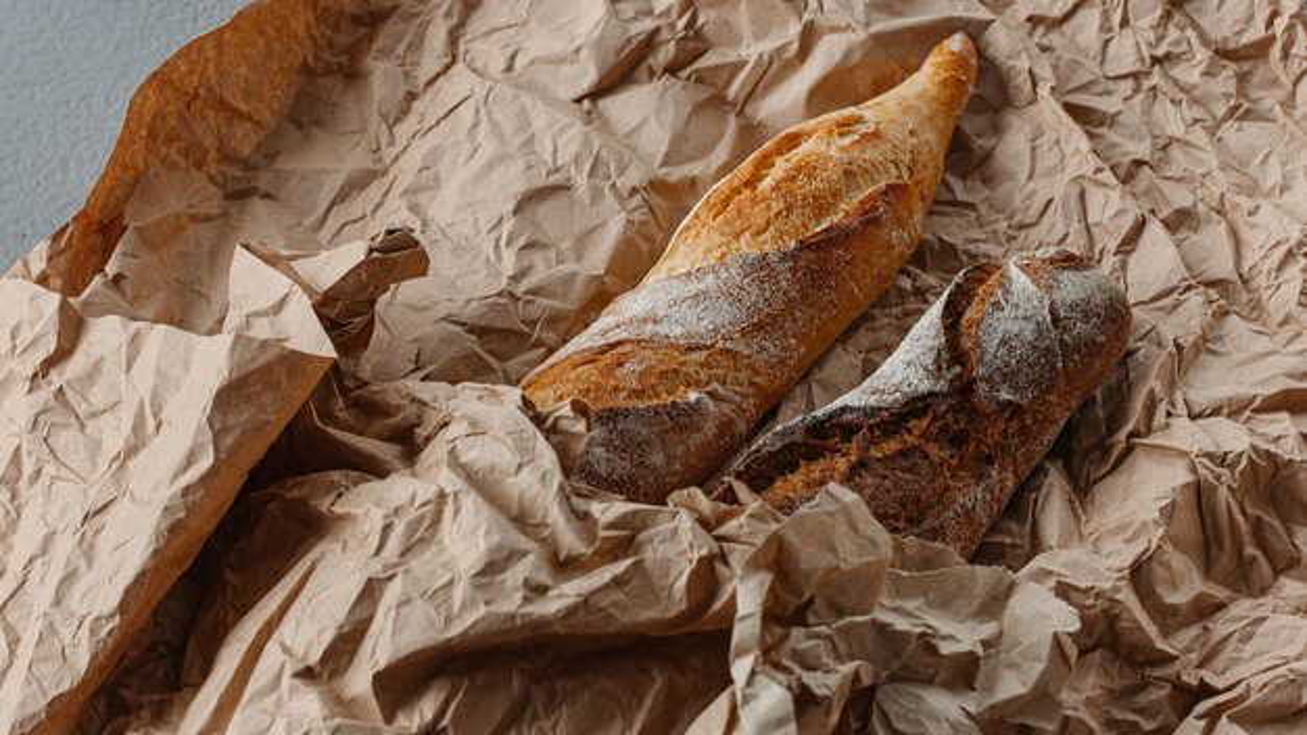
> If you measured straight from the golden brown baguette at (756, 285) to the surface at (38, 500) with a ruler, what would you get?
about 0.32 meters
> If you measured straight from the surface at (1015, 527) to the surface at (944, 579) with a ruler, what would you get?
about 0.15 meters
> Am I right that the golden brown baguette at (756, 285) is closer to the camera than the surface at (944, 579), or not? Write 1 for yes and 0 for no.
0
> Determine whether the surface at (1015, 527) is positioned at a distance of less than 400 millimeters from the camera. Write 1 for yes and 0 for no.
0
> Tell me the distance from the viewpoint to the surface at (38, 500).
about 0.87 meters
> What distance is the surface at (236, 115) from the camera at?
about 1.09 meters
